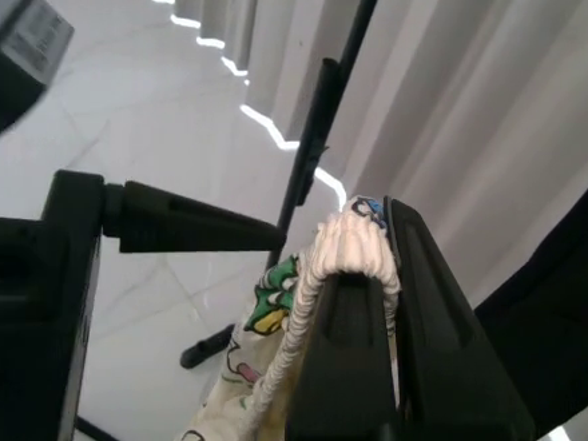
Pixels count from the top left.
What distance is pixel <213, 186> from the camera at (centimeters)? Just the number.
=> 137.1
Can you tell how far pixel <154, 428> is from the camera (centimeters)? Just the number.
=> 92.2
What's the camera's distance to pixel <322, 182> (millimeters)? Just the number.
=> 1472
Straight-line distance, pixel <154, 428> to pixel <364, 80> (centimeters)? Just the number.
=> 98.8
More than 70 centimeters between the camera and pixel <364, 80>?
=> yes
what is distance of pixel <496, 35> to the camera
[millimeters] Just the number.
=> 868
